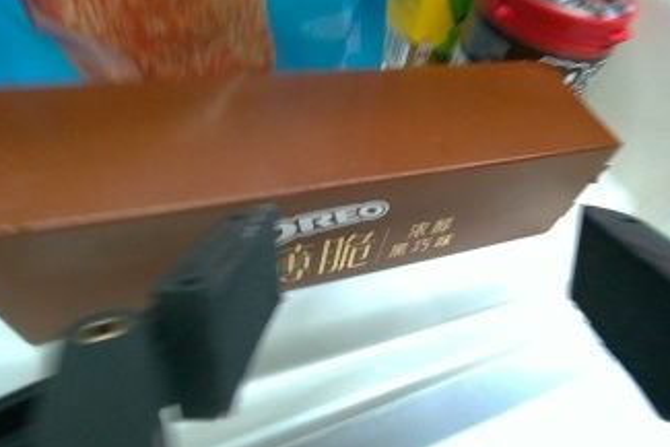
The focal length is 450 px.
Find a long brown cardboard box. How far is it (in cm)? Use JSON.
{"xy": [256, 167], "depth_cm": 9.5}
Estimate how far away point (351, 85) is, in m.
0.135
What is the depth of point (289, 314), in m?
0.147
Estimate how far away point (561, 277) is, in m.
0.182
